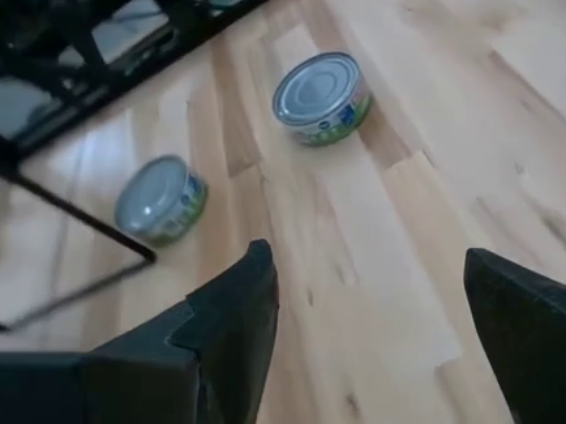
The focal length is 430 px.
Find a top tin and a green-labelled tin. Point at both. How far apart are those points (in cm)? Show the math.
Top tin: at (317, 89), depth: about 37.3 cm
Green-labelled tin: at (161, 204), depth: about 38.4 cm
Offset across the image: about 17.5 cm
Depth offset = 38.4 - 37.3 = 1.1 cm
Distance = sqrt(offset across the image^2 + depth offset^2) = sqrt(17.5^2 + 1.1^2) = 17.5 cm
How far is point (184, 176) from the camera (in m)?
0.392
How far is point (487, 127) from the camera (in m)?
0.311
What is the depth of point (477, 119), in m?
0.318
